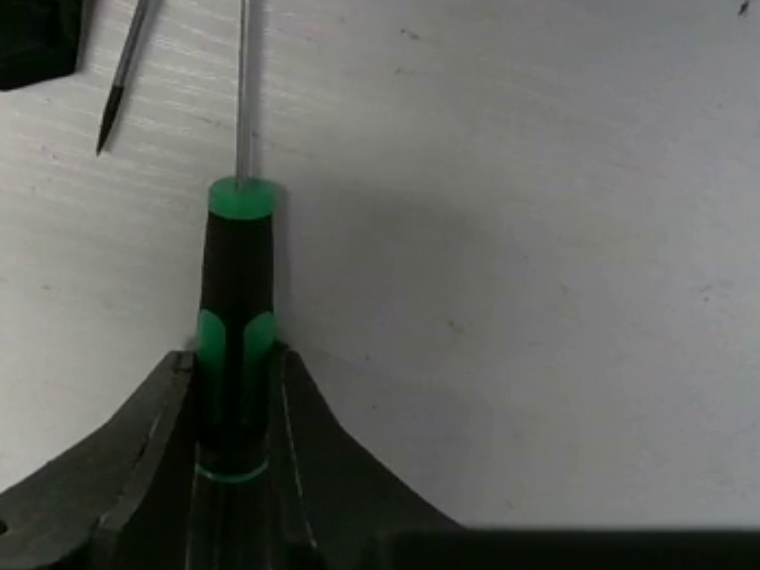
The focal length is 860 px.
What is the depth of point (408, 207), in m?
0.13
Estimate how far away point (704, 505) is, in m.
0.15
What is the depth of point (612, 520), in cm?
15.3
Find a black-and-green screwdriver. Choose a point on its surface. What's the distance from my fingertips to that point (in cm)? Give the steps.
Where the fingertips would meet: at (233, 374), depth ≈ 14.9 cm
Black-and-green screwdriver: at (228, 560), depth ≈ 15.1 cm
Ahead = object depth - fingertip depth = 15.1 - 14.9 = 0.2 cm
Right of the fingertips ≈ -0.1 cm
Down from the fingertips ≈ 3.3 cm
Total distance = √(ahead² + right² + down²) = √(0.2² + (-0.1)² + 3.3²) = 3.3 cm
